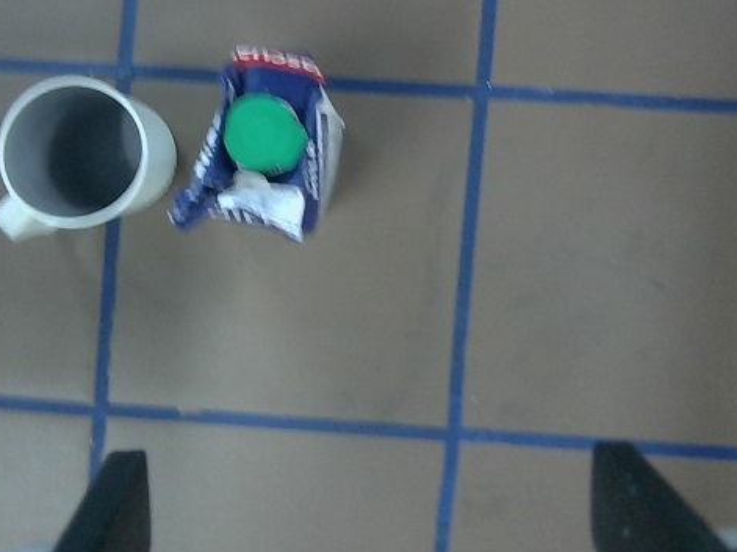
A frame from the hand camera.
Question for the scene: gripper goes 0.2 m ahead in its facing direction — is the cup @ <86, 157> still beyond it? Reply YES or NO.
YES.
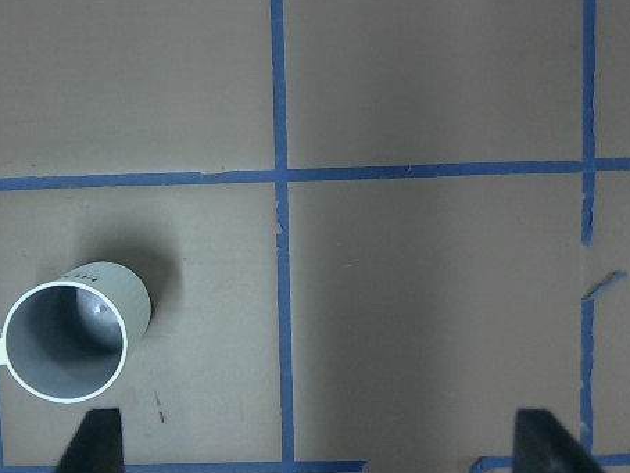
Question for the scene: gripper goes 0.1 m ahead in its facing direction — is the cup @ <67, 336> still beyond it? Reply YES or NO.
YES.
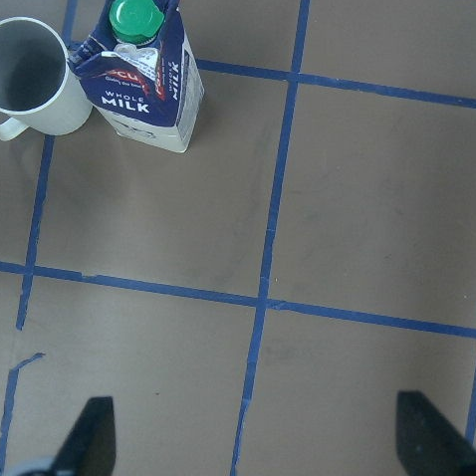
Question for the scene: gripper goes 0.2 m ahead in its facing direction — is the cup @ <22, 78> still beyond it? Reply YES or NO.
YES.
